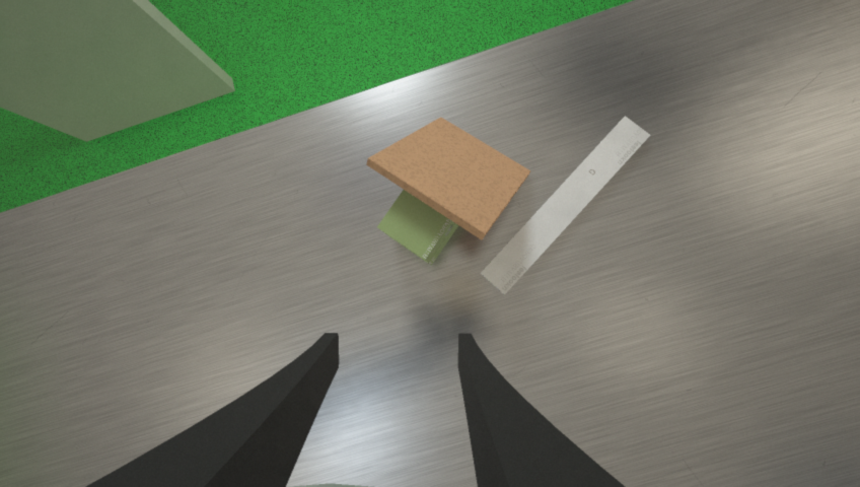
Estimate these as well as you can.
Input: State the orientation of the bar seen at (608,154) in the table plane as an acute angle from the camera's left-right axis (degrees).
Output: approx. 47°
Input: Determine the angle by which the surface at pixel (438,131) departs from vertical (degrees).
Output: approx. 47°
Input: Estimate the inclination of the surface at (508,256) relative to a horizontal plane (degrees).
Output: approx. 0°
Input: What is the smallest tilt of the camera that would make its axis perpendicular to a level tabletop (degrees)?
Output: approx. 9°
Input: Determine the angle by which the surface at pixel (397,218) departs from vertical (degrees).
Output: approx. 90°
